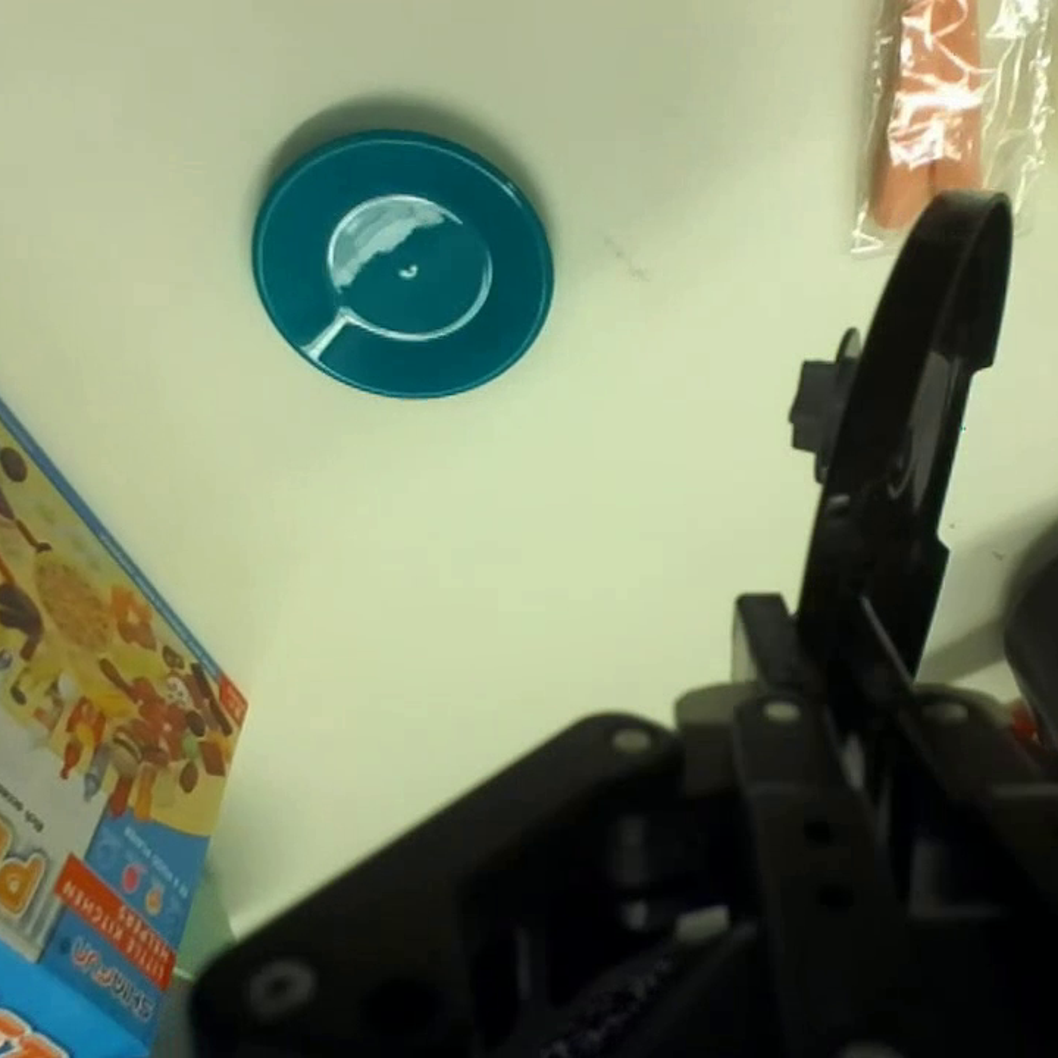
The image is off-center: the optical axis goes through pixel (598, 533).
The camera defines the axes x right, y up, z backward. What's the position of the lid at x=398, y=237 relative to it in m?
(-0.065, 0.096, -0.353)
